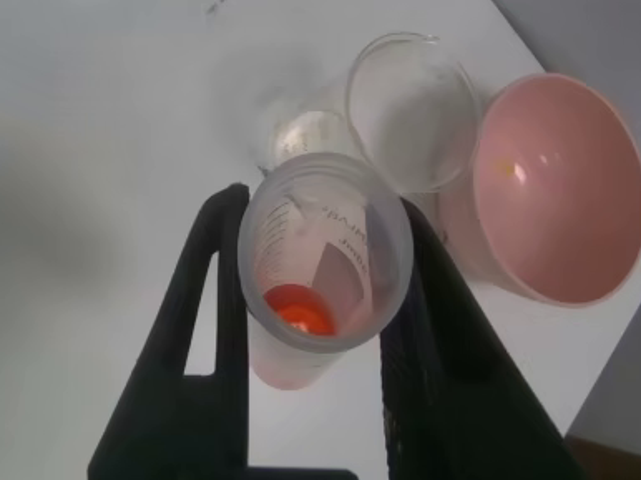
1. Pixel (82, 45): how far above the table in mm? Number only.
0
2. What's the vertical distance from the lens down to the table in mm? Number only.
317
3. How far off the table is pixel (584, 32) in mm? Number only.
45
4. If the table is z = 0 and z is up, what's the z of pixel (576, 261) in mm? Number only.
43
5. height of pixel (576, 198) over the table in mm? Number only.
35
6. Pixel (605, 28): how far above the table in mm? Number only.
58
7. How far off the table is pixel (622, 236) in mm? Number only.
62
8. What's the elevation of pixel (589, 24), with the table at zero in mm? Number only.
50
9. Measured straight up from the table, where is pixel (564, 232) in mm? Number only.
30
